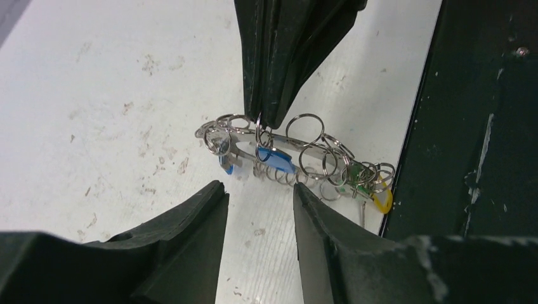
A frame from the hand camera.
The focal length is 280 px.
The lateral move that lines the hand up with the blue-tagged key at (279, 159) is 1.2 cm to the right.
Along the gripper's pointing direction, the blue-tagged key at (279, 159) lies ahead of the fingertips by 2.1 cm.
